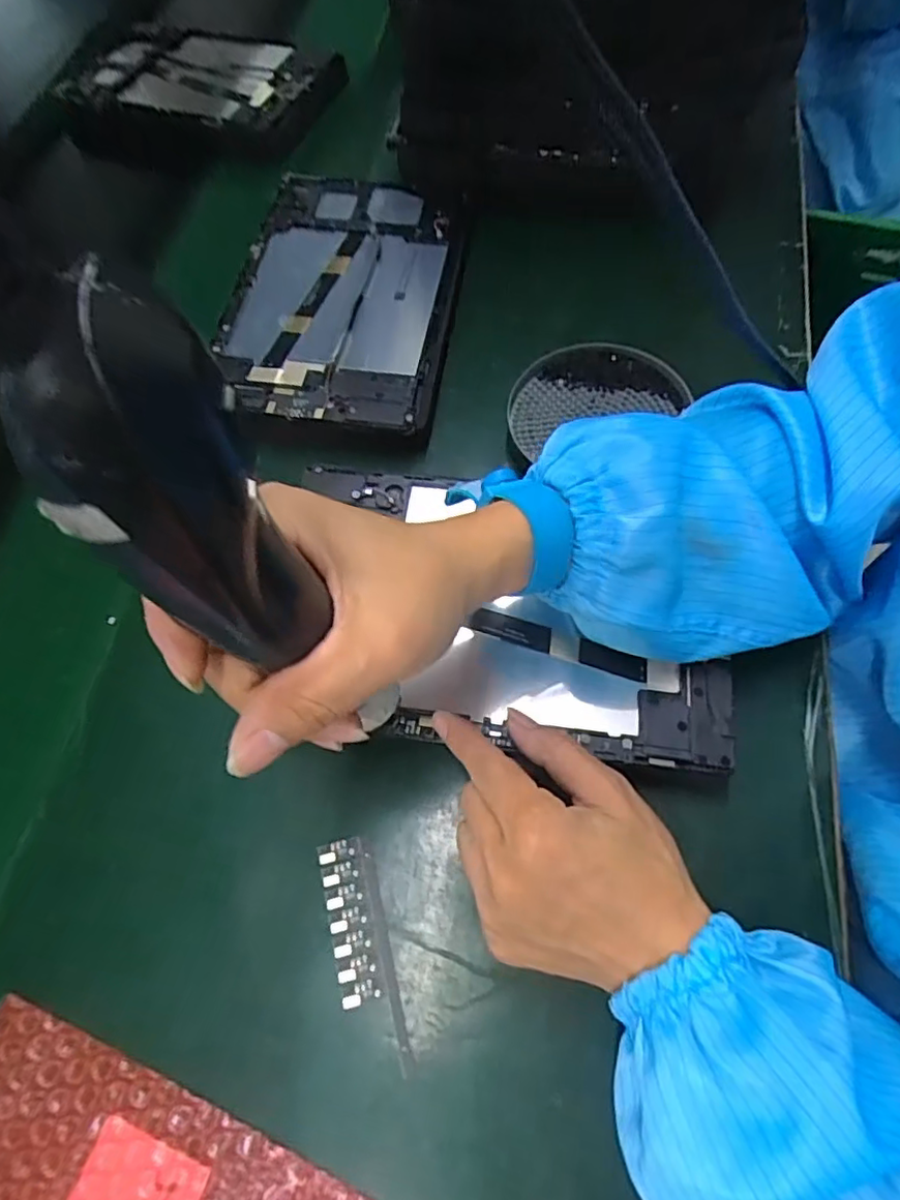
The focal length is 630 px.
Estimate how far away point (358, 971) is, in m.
0.28
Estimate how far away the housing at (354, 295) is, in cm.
44.1
